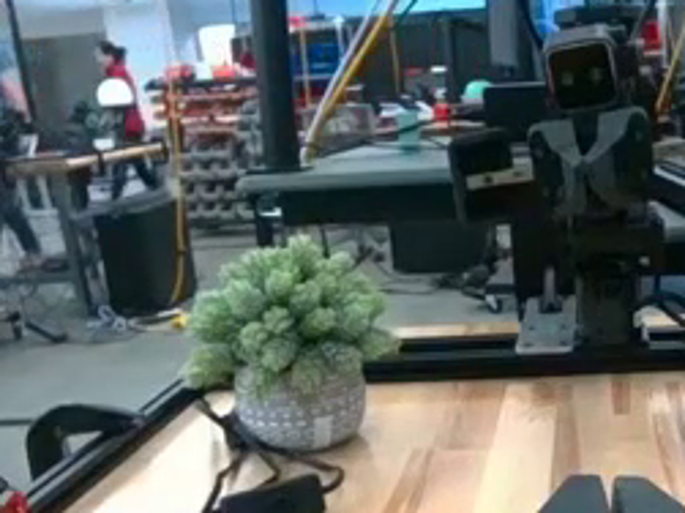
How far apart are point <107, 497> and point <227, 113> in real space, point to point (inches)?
160.3 in
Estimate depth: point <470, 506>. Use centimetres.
45.8 cm
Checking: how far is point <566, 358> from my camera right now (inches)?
25.9 in
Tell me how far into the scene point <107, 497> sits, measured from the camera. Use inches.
21.7 in
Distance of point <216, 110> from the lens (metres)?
4.532 m
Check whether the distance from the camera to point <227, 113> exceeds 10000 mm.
no
